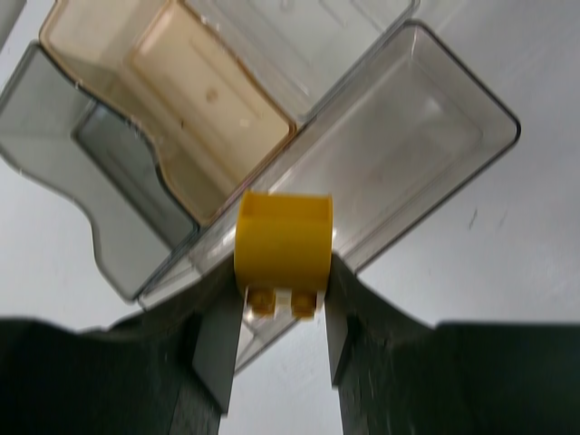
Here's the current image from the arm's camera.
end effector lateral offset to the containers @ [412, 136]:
Right: 80 mm.
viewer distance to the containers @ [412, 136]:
231 mm.
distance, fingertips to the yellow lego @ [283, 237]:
29 mm.
